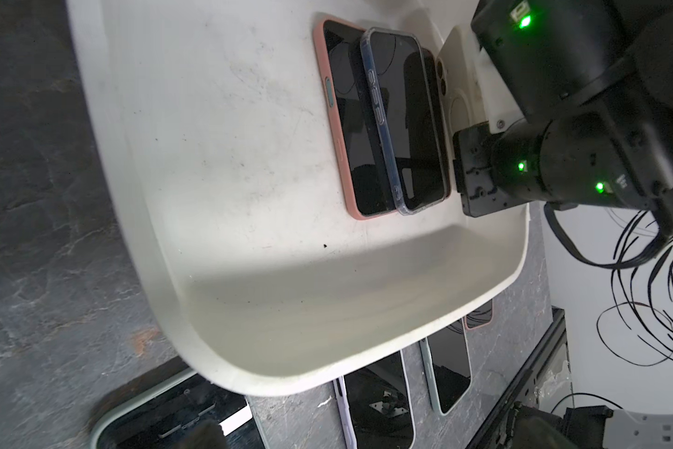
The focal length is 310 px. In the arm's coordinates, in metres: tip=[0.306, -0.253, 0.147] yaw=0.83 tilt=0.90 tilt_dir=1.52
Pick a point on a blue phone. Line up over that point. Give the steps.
Blue phone: at (392, 53)
Where the gripper would land: (278, 385)
Gap right in the picture ~ 0.138 m
Gap up in the picture ~ 0.232 m
Picture right, in the arm's axes = (cos(yaw), sin(yaw)) = (cos(0.83), sin(0.83)) = (0.675, 0.738)
Picture up, in the arm's axes = (-sin(yaw), cos(yaw)) = (-0.738, 0.675)
Move = gap right * picture right + gap up * picture up = 0.138 * (0.675, 0.738) + 0.232 * (-0.738, 0.675) = (-0.078, 0.258) m
Goal = tip + move = (0.306, -0.253) + (-0.078, 0.258) = (0.228, 0.005) m
Length of the move = sqrt((-0.078)**2 + 0.258**2) = 0.270 m
Lined up before the move (within 0.02 m)? 0.270 >= 0.02, so no
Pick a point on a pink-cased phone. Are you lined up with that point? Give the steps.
Pink-cased phone: at (358, 215)
Where the gripper would land: (278, 385)
Gap right in the picture ~ 0.109 m
Gap up in the picture ~ 0.091 m
Picture right, in the arm's axes = (cos(yaw), sin(yaw)) = (cos(0.83), sin(0.83)) = (0.675, 0.738)
Picture up, in the arm's axes = (-sin(yaw), cos(yaw)) = (-0.738, 0.675)
Move = gap right * picture right + gap up * picture up = 0.109 * (0.675, 0.738) + 0.091 * (-0.738, 0.675) = (0.006, 0.142) m
Goal = tip + move = (0.306, -0.253) + (0.006, 0.142) = (0.312, -0.111) m
Length of the move = sqrt(0.006**2 + 0.142**2) = 0.142 m
Lined up (within 0.02 m)? 0.142 >= 0.02, so no
